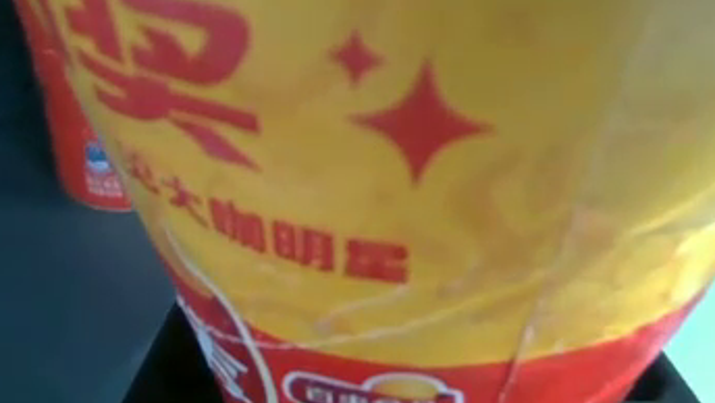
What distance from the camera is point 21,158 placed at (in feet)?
1.09

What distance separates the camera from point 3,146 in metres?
0.34

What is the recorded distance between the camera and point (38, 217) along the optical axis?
0.31 metres

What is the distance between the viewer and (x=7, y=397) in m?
0.24

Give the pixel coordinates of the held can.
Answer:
(499, 156)
